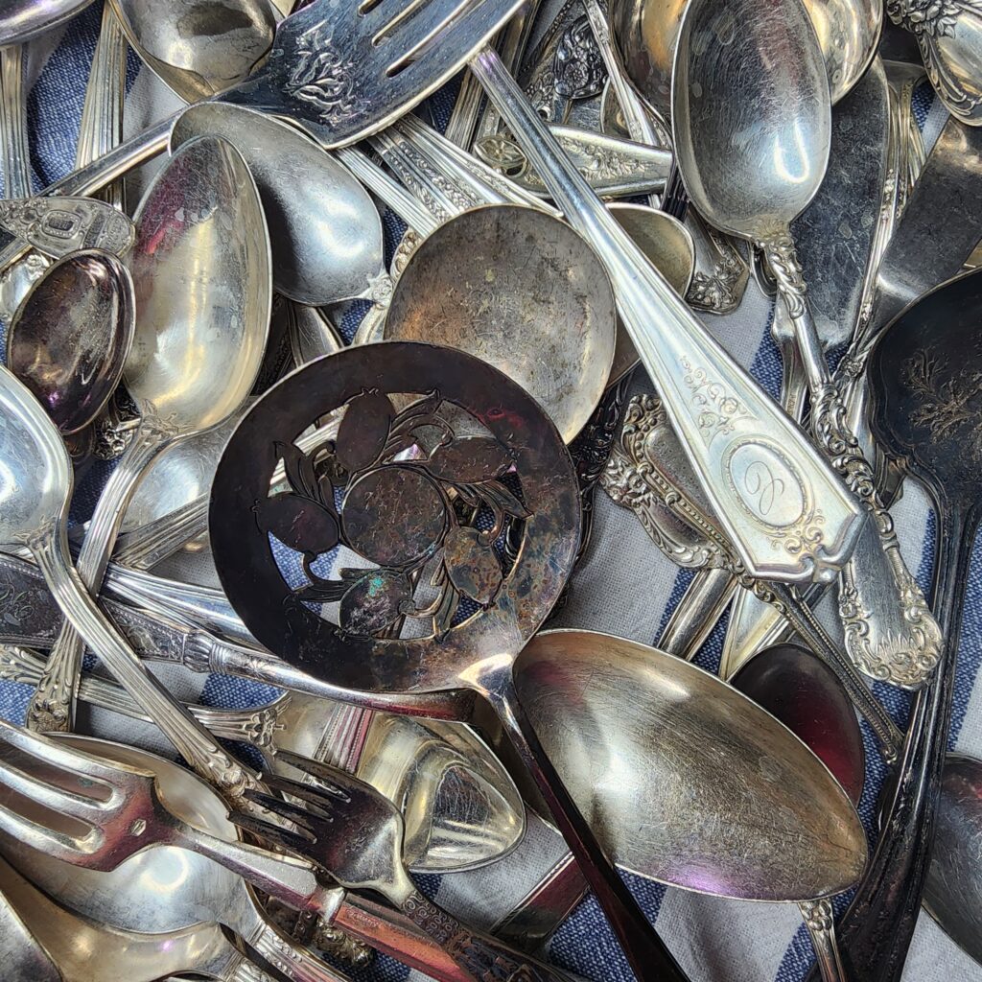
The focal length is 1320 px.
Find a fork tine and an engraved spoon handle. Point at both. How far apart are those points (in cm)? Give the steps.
Fork tine: at (270, 831), depth ≈ 30.4 cm
Engraved spoon handle: at (702, 384), depth ≈ 30.6 cm
Difference in the image plane ≈ 14.3 cm
Depth difference = 30.6 - 30.4 = 0.2 cm
Distance = √(difference in the image plane² + depth difference²) = √(14.3² + 0.2²) = 14.3 cm
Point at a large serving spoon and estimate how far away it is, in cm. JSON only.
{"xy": [175, 330], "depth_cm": 34.6}
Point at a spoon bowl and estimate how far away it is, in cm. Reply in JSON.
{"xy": [687, 772], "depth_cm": 32.4}
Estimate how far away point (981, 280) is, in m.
0.321
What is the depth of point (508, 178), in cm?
34.4
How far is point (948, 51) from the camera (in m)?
0.324
